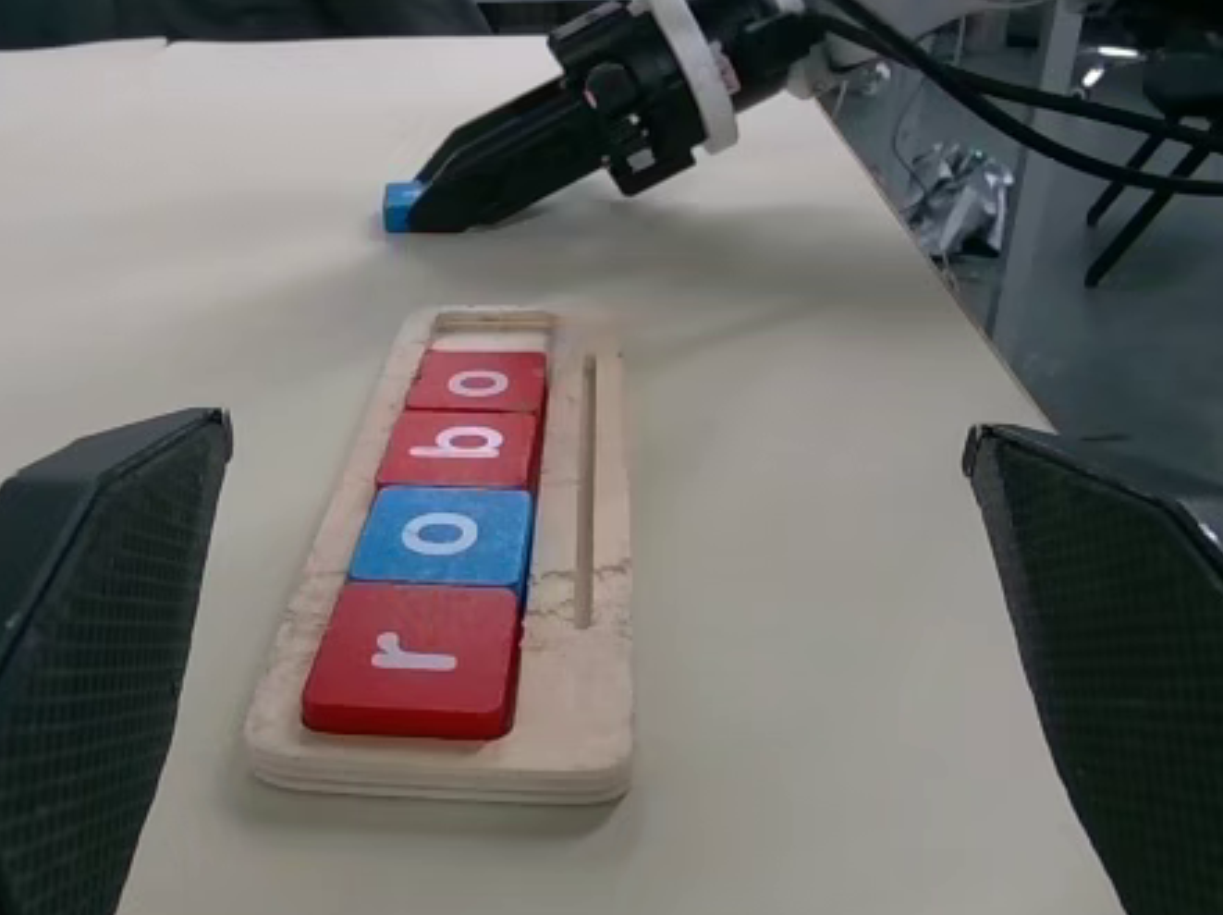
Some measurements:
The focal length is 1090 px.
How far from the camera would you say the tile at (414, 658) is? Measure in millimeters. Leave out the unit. 168
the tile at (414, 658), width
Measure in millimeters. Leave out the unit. 31
